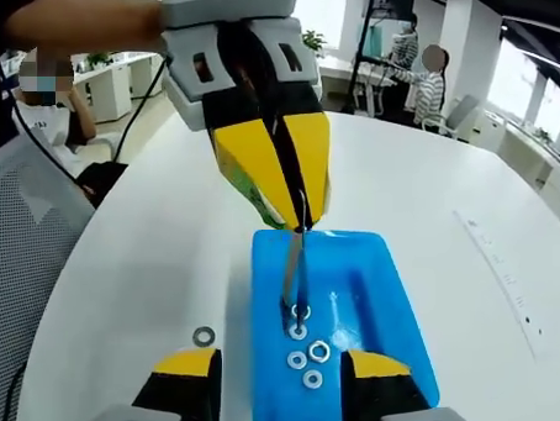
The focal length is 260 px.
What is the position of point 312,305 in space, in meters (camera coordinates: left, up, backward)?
(-0.030, -0.087, -0.226)

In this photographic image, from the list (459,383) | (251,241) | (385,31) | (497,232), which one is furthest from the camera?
(385,31)

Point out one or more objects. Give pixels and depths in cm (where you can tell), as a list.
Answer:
- container (271,419)
- loose washer (205,336): 19.4 cm

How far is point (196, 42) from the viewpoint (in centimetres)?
11.4

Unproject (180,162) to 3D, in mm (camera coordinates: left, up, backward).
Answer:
(169, 84, -418)

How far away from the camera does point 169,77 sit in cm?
10.9

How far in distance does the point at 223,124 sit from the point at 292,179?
0.036m

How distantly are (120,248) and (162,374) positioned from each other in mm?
234

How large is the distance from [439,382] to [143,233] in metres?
0.354

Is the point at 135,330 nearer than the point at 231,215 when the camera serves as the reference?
Yes

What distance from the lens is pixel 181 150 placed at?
45.5cm

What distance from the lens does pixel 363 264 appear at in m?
0.248

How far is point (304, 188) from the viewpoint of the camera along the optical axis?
3.95 inches

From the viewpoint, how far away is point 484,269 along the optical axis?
282 mm

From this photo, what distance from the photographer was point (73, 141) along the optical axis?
785mm

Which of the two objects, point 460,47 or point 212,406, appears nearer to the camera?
point 212,406

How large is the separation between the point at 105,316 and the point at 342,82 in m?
2.809

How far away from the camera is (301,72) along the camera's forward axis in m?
0.118
